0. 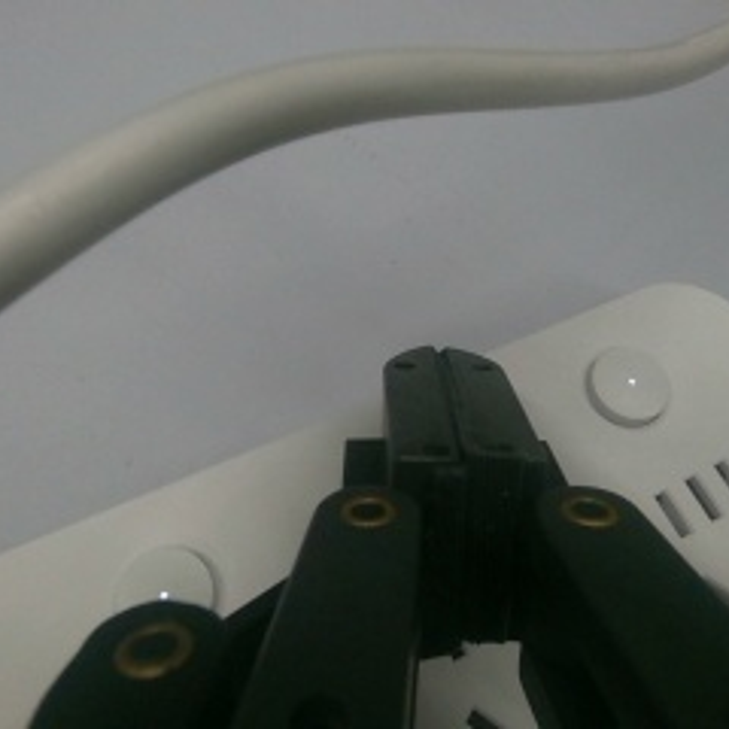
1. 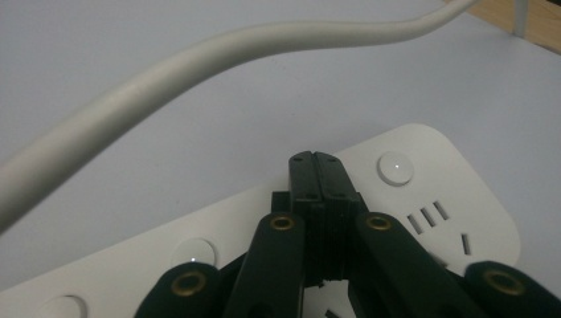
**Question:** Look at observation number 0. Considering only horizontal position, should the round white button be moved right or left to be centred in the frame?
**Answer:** left

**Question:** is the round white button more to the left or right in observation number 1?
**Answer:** right

